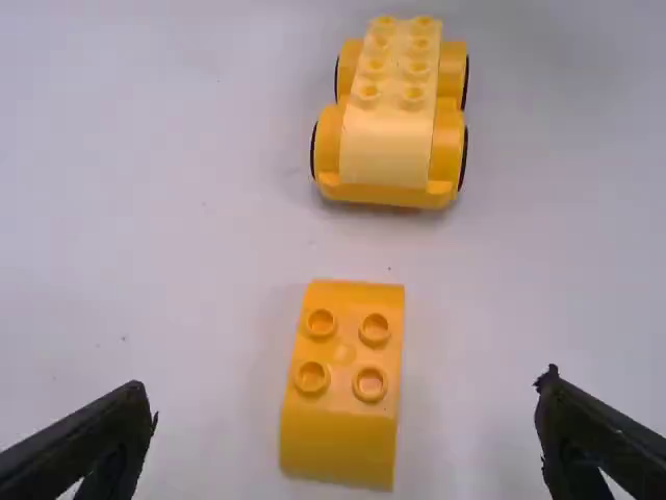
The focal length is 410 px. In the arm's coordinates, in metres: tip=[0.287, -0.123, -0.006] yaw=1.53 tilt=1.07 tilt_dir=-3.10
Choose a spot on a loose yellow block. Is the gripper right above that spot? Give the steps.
Loose yellow block: at (338, 439)
Where the gripper would land: (352, 417)
Error right in the image ≈ -0.005 m
Error up in the image ≈ -0.004 m
Image right, in the arm's axes = (cos(yaw), sin(yaw)) = (cos(1.53), sin(1.53)) = (0.041, 0.999)
Image up, in the arm's axes = (-sin(yaw), cos(yaw)) = (-0.999, 0.041)
Move = error right · image right + error up · image up = -0.005 · (0.041, 0.999) + (-0.004) · (-0.999, 0.041) = (0.004, -0.005) m
Goal = tip + move = (0.287, -0.123) + (0.004, -0.005) = (0.291, -0.128) m
Distance to move = √(0.004² + (-0.005)²) = 0.006 m
Lined up (within 0.02 m)? 0.006 < 0.02, so yes
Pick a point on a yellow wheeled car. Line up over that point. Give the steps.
Yellow wheeled car: at (385, 146)
Where the gripper would land: (352, 417)
Error right in the image ≈ 0.014 m
Error up in the image ≈ 0.087 m
Image right, in the arm's axes = (cos(yaw), sin(yaw)) = (cos(1.53), sin(1.53)) = (0.041, 0.999)
Image up, in the arm's axes = (-sin(yaw), cos(yaw)) = (-0.999, 0.041)
Move = error right · image right + error up · image up = 0.014 · (0.041, 0.999) + 0.087 · (-0.999, 0.041) = (-0.086, 0.018) m
Goal = tip + move = (0.287, -0.123) + (-0.086, 0.018) = (0.201, -0.105) m
Distance to move = √((-0.086)² + 0.018²) = 0.088 m
Already lined up (within 0.02 m)? 0.088 ≥ 0.02, so no
